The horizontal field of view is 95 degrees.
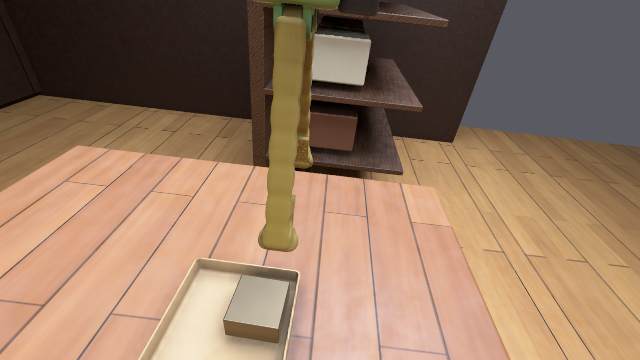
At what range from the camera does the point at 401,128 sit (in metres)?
2.84

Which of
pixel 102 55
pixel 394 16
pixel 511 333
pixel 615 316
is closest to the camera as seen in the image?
pixel 394 16

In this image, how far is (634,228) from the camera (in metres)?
2.00

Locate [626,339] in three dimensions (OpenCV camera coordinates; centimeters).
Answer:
(136.7, 71.1, 130.8)

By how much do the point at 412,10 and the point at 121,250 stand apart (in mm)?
1640

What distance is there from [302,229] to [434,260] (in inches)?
9.62

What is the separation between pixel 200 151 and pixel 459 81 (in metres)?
2.26

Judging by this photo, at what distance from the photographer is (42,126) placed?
2400mm

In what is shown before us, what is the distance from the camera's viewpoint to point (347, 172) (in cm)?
225.0

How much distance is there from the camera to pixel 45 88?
9.415ft

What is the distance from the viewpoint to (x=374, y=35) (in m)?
2.41

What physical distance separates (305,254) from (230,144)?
2.11m

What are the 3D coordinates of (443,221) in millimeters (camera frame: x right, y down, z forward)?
(259, 87, 614)

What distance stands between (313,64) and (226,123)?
1640 mm

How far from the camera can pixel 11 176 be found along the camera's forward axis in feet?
6.04

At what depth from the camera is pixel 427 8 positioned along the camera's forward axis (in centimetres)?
227.6

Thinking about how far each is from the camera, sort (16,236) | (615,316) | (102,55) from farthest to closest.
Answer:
(102,55) → (615,316) → (16,236)

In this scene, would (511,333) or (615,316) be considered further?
(615,316)

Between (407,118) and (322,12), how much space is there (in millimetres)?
1788

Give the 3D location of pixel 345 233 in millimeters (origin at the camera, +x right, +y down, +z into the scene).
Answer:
(48, 102, 557)

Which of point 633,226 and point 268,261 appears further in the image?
point 633,226

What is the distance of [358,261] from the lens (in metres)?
0.50
